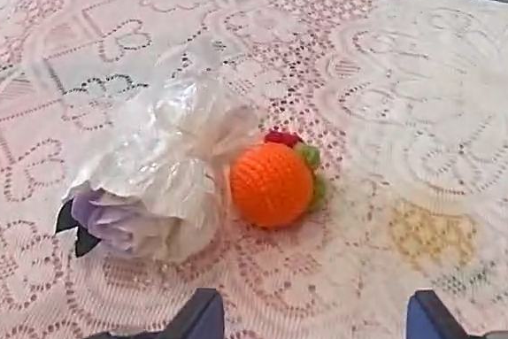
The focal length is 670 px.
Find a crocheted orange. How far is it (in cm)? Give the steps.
Position in the image: (273, 186)
Endpoints: (271, 142), (271, 230)
Size in pixels = 230 - 142 = 88 px
True size ≈ 4.3 cm
Depth = focal length * true size / size in pixels = 670 * 4.3 / 88 = 32.7 cm
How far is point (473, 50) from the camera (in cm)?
47.1
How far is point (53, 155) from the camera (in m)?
0.378
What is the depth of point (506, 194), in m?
0.361
